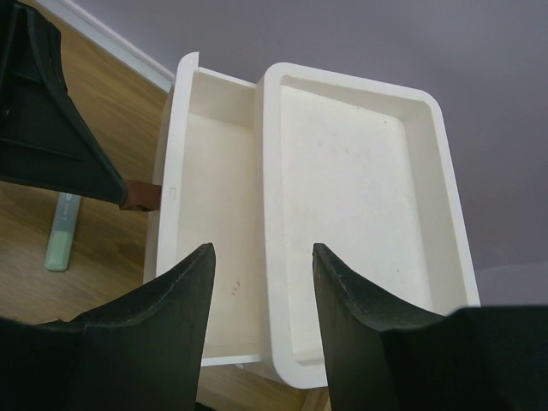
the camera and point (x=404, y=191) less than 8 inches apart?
no

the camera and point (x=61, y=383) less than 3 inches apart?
yes

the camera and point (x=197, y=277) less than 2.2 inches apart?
no

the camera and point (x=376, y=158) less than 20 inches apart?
yes

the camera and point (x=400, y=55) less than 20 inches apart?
yes

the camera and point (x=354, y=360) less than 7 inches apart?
yes

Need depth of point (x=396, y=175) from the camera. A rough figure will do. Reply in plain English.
Maybe 14 inches.

